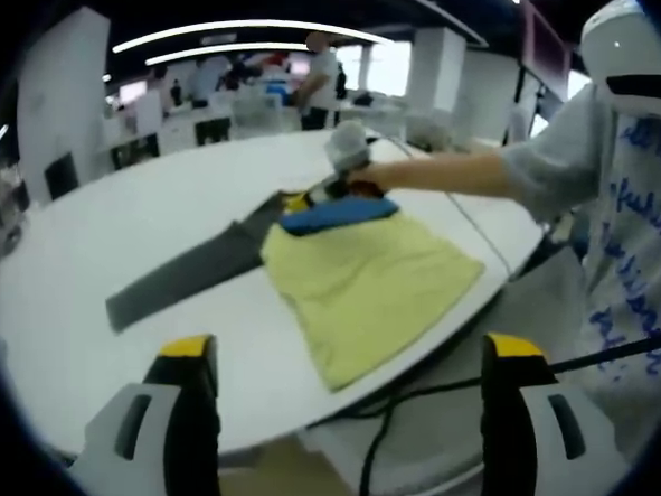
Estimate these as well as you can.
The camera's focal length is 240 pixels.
Question: i need the depth for point x=504, y=115
Answer in inches. No need to be exact.
Answer: 127 inches

Question: Find the distance between point x=481, y=167 and the camera. Answer in inches. No need to be exact.
Answer: 11 inches

Question: Which sits further from the lens, point x=493, y=136 or point x=322, y=168?
Answer: point x=493, y=136

Question: Say the depth of point x=425, y=81. Answer in inches. No need to be exact.
Answer: 134 inches

Question: Depth of point x=492, y=269 from the viewer in inches? No need to be exact.
Answer: 16 inches

Question: I'd like the distance from the camera to point x=332, y=331. Answer in inches. No need to be exact.
Answer: 12 inches

Question: How far from point x=332, y=331 is point x=504, y=115 in inches? No need to be exact.
Answer: 207 inches

